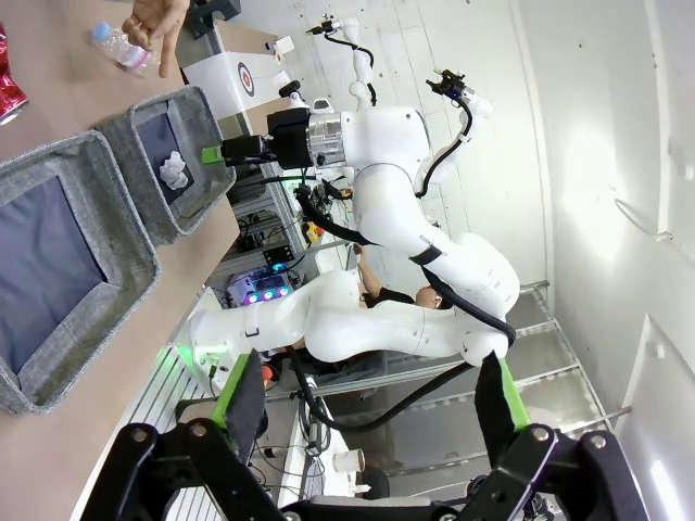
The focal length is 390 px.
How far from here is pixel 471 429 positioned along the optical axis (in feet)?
10.010

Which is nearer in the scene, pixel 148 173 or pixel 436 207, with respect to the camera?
pixel 148 173

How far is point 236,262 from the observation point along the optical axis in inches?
81.41

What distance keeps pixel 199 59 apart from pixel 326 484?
106.68 inches

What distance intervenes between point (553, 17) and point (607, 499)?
121.55 inches

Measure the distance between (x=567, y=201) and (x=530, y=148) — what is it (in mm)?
608

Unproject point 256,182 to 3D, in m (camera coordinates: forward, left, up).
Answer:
(1.977, 0.491, 0.431)

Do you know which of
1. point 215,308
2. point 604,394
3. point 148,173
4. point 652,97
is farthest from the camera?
point 604,394

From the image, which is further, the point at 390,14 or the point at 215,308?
the point at 390,14

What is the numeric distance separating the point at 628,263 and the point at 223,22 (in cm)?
270.5

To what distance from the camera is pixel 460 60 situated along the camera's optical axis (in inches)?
112.73

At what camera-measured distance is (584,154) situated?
2409 mm

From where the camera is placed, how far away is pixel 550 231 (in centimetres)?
343.3

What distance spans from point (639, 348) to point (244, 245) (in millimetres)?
2646

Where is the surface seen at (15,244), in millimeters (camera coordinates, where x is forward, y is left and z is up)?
(328, 379, 24)

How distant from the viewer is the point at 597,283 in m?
2.631

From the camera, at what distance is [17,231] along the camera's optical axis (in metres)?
0.334

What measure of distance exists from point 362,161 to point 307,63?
2.842m

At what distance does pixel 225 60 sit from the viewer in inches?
56.74

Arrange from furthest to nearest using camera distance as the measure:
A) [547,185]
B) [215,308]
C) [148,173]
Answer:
[547,185] > [215,308] > [148,173]

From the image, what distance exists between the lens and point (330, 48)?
288.7 cm

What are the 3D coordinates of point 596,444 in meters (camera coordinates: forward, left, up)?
(0.088, -0.069, -0.050)

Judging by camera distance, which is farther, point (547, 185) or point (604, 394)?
point (547, 185)
